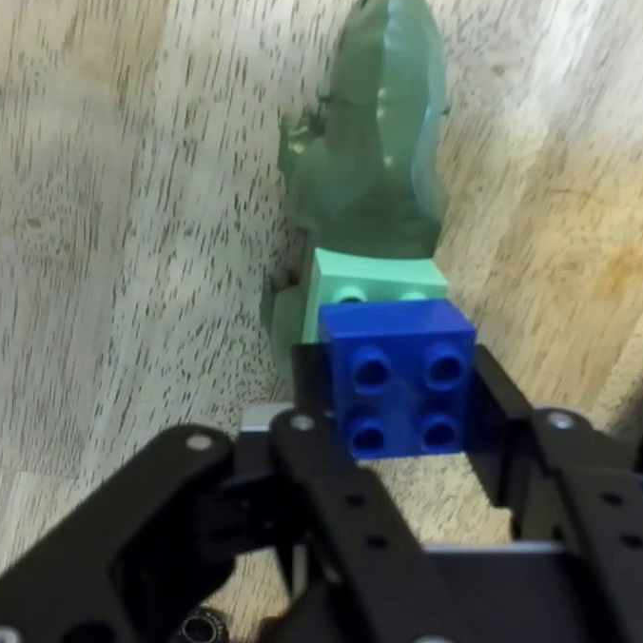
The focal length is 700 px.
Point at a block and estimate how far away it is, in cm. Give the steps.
Pixel: (398, 386)
Edges: (395, 300), (404, 457)
Span in pixels = √((404 − 395)² + (457 − 300)²) = 157 px
Actual span ≈ 3.5 cm
Depth = focal length × actual span ÷ span in pixels = 700 × 3.5 ÷ 157 = 15.6 cm
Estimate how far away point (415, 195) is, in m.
0.179
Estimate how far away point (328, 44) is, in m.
0.212
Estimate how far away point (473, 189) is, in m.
0.237
